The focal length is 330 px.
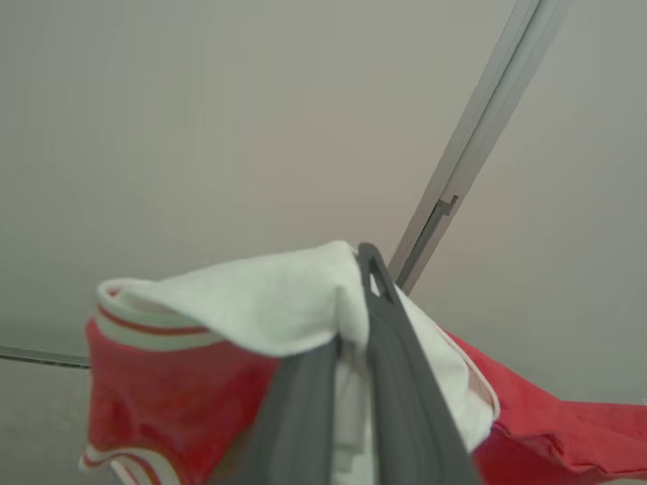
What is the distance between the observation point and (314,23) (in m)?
0.324

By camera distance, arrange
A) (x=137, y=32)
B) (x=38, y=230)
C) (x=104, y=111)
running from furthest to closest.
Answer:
(x=38, y=230) > (x=104, y=111) > (x=137, y=32)

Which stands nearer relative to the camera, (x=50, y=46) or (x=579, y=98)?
(x=50, y=46)

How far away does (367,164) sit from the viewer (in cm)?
41.2

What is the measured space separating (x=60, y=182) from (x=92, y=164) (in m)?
0.049

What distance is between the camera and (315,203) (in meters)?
0.436

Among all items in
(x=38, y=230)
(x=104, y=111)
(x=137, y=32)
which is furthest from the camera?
(x=38, y=230)

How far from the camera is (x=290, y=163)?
403 millimetres

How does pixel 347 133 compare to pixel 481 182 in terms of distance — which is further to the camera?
pixel 481 182

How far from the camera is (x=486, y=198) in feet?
1.477

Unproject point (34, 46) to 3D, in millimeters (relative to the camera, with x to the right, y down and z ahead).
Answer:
(-275, -187, 321)

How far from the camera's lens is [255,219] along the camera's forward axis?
17.42 inches

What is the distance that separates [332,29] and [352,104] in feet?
0.253

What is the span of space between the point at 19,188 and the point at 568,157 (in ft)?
2.271

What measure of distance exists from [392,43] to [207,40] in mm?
188

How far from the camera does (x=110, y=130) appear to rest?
368 millimetres

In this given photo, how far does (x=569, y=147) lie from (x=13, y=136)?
66.8cm

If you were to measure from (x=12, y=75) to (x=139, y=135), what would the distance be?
0.406 feet

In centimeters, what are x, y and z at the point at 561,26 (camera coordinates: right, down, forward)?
(27.1, -24.8, 33.2)

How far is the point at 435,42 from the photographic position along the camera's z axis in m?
0.337

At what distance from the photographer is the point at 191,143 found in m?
0.383

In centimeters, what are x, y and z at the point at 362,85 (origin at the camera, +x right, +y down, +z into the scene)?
(4.4, -17.7, 35.9)
